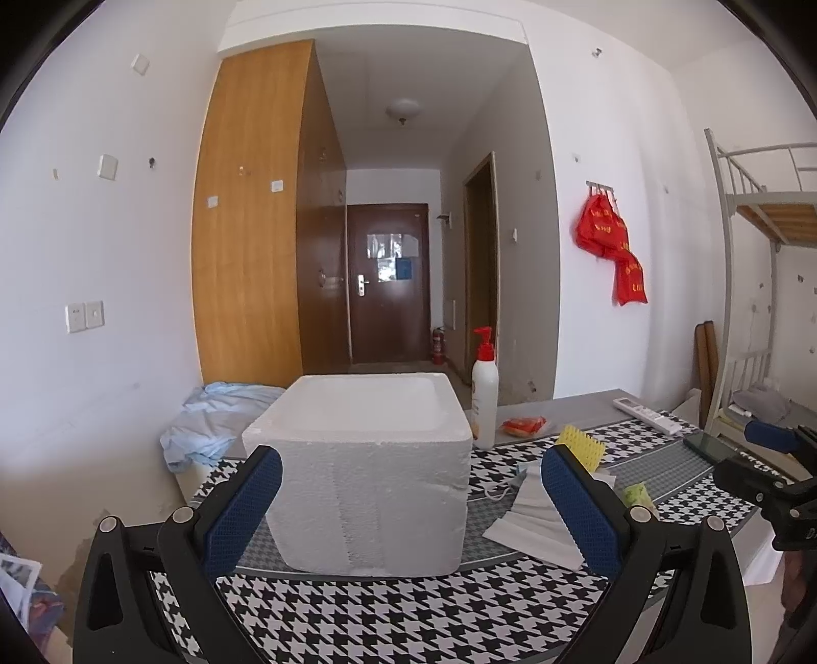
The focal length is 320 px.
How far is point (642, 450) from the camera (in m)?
0.429
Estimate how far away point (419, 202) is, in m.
3.710
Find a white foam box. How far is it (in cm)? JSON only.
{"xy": [368, 465], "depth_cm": 21.9}
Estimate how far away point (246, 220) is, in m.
1.273
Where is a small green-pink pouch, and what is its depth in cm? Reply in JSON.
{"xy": [636, 494], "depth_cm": 28.5}
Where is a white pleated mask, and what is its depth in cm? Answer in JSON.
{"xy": [531, 516], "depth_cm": 31.8}
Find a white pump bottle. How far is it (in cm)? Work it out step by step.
Location: (484, 390)
Endpoints: (482, 448), (486, 326)
Apparent size = √((486 − 482)² + (448 − 326)²) = 122 px
Actual size ≈ 20.0 cm
Depth = focal length × actual size / apparent size = 320 × 20.0 / 122 = 52.5 cm
